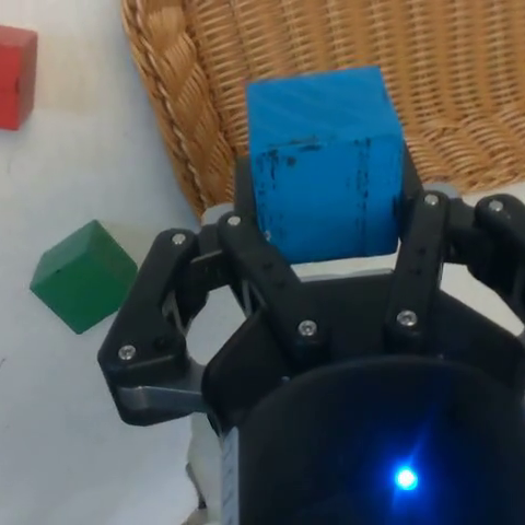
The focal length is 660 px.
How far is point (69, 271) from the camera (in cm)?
44.0
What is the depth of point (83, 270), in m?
0.441
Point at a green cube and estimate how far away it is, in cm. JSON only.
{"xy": [83, 276], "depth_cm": 44.3}
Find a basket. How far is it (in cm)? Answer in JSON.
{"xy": [489, 86], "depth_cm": 43.7}
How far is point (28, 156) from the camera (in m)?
0.451
